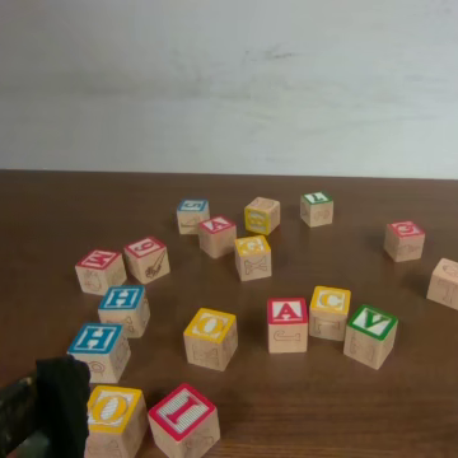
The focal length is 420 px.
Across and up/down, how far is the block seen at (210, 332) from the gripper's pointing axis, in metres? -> Left by 0.058 m / down by 0.126 m.
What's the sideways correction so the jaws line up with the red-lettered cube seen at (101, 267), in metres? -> Left by 0.169 m.
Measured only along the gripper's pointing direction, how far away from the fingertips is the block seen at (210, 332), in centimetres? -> About 16.5 cm.
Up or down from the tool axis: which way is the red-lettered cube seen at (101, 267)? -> Down.
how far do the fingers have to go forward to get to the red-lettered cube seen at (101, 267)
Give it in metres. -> About 0.242 m.
